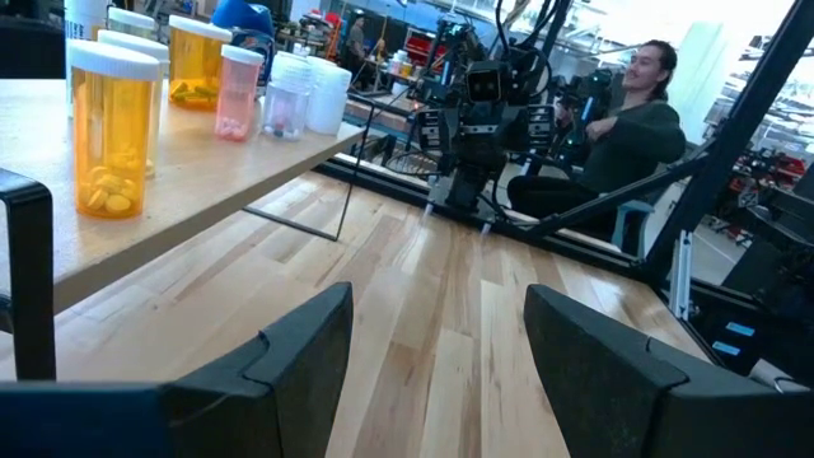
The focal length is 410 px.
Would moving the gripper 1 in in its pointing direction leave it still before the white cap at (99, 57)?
Yep
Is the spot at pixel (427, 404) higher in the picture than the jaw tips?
Nope
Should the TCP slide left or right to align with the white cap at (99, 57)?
Left
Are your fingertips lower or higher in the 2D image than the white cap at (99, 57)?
Lower
